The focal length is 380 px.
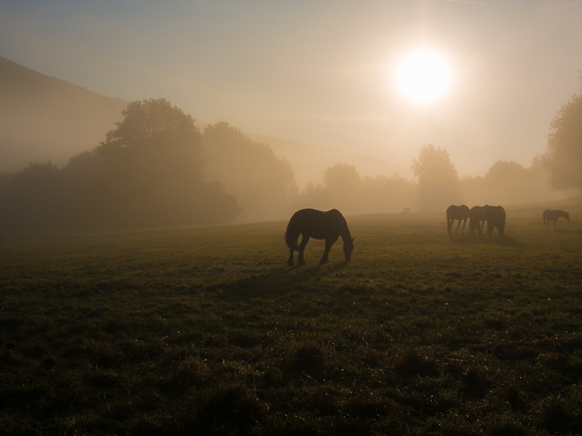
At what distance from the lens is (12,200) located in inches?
2287

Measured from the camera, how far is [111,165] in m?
52.1

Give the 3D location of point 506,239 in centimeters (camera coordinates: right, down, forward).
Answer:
(1319, 132, 2314)

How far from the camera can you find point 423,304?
9187 mm

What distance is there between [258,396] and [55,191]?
6543 cm

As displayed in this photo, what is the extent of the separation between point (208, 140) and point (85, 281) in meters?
67.7

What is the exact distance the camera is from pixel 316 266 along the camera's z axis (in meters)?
14.9

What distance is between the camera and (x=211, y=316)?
8294 millimetres

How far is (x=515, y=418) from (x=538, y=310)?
5349mm

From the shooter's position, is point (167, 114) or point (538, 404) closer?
point (538, 404)

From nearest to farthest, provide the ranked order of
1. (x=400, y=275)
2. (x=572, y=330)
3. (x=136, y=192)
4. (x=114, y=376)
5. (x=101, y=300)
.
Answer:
(x=114, y=376) < (x=572, y=330) < (x=101, y=300) < (x=400, y=275) < (x=136, y=192)

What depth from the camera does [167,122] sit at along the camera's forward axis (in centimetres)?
5689

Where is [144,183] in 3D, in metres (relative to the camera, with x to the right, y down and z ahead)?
(-20.37, -4.77, 52.78)

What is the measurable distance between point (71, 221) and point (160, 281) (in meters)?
51.5

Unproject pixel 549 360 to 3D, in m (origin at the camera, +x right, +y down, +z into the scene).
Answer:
(3.91, 2.17, 5.72)

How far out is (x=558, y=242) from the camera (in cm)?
2011

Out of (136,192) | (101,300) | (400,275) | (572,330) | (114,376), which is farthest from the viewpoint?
(136,192)

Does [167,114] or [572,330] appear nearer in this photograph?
[572,330]

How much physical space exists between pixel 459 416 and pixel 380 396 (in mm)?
876

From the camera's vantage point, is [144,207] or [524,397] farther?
[144,207]

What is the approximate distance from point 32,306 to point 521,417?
1009cm

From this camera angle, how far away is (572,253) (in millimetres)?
16579

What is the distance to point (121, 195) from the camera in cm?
5161
